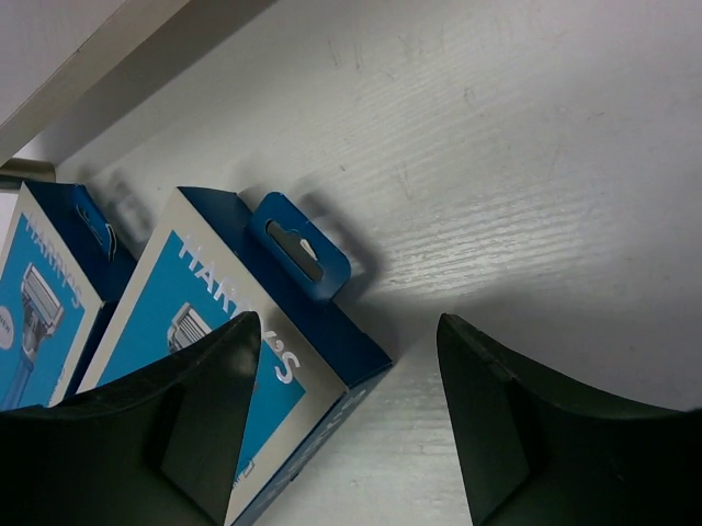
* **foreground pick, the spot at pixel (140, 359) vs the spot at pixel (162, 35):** the spot at pixel (140, 359)
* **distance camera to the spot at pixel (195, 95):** 22.1 centimetres
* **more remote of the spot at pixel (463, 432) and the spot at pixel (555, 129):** the spot at pixel (555, 129)
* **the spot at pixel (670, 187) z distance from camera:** 12.2 centimetres
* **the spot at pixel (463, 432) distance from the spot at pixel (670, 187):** 9.1 centimetres
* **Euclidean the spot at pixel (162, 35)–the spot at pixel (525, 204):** 21.0 centimetres
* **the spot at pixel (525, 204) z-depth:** 14.3 centimetres
